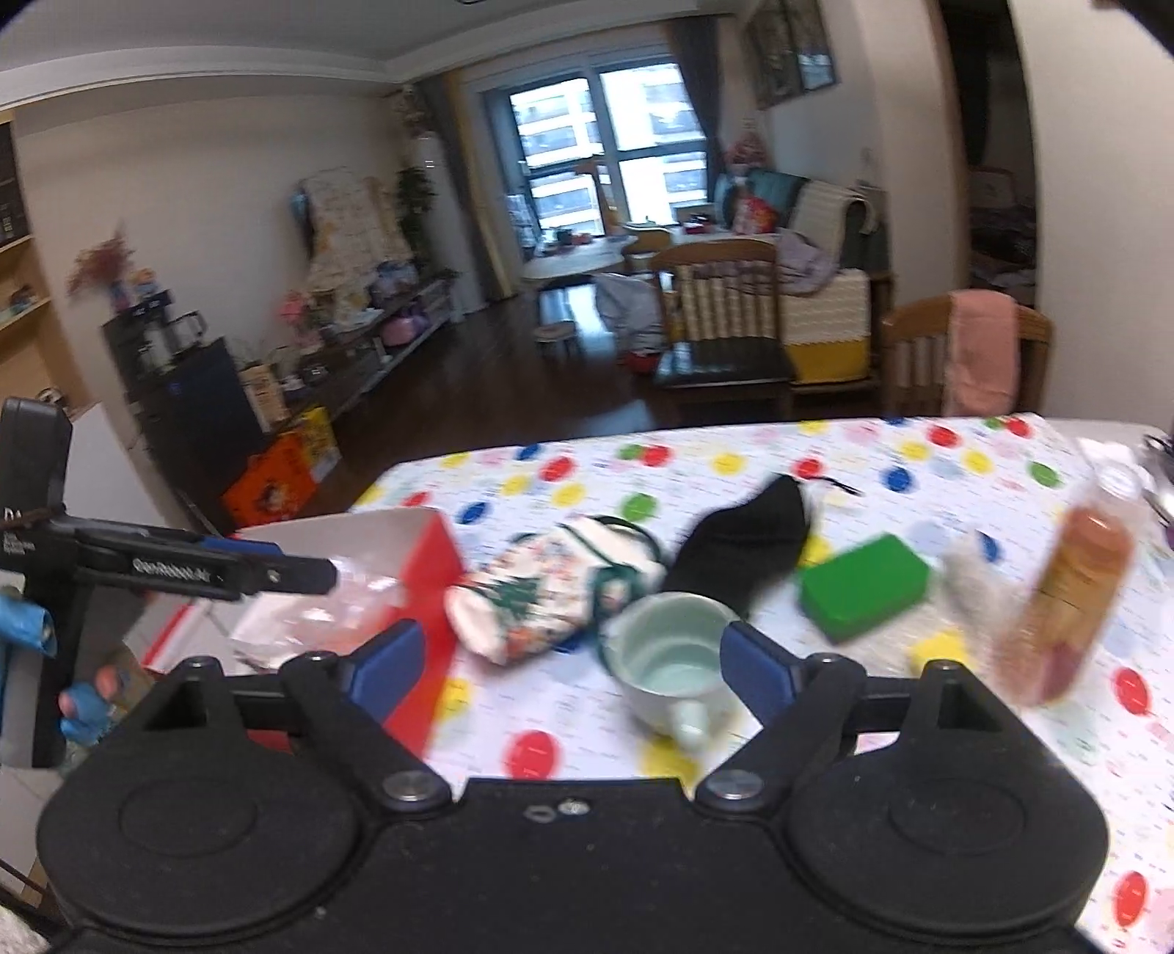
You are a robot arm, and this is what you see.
Operator: The patterned pouch or the green sponge: which is more compact in the real world?
Robot: green sponge
Operator: left or right: which way does the green sponge go to reach the patterned pouch?
Robot: left
Operator: Horizontally in the photo, is the path from the mug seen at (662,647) to the green sponge to the right or to the left?
Robot: right
